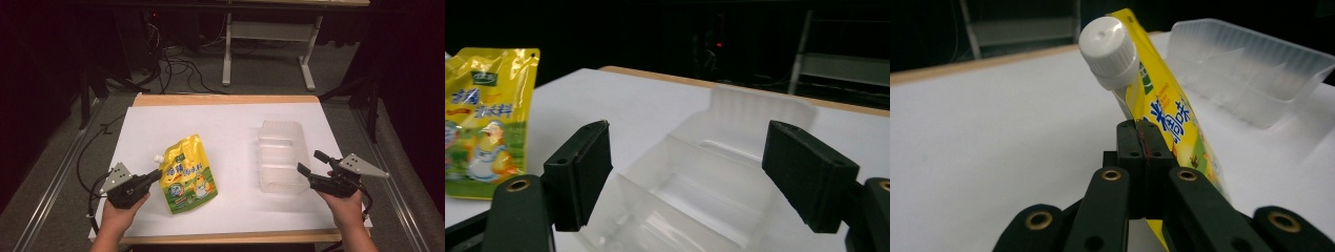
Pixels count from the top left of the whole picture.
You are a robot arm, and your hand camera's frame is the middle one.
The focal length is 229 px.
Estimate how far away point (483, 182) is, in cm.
28.0
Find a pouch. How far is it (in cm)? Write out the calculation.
Position in the image: (487, 121)
Edge pixels: (490, 198), (492, 48)
Span in the image = sqrt((492 - 490)^2 + (198 - 48)^2) = 150 px
Real span: about 20.0 cm
Distance from the camera = focal length * real span / span in the image = 229 * 20.0 / 150 = 30.5 cm
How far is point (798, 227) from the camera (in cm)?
22.1
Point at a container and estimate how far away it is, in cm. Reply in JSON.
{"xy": [697, 189], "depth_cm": 27.0}
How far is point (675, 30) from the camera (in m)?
1.563
